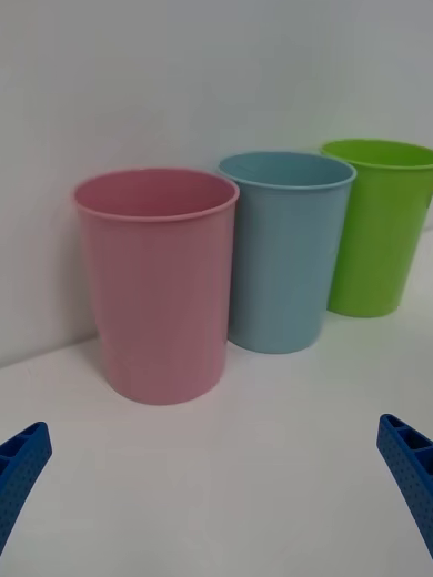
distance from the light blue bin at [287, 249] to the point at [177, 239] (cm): 15.4
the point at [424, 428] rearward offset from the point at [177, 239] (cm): 6.2
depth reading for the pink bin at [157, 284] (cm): 40.7
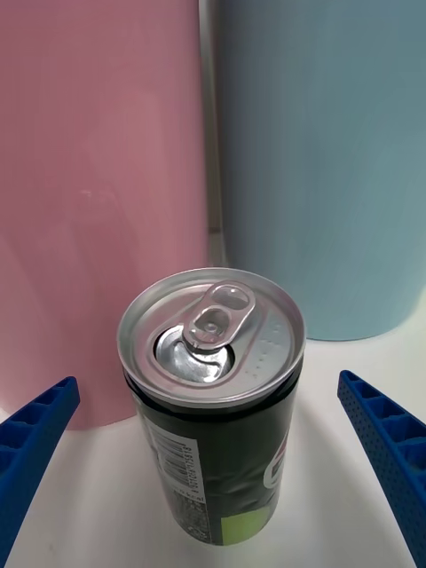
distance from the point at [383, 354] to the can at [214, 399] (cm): 17.3
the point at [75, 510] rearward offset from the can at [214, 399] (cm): 7.6
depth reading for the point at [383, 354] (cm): 21.6
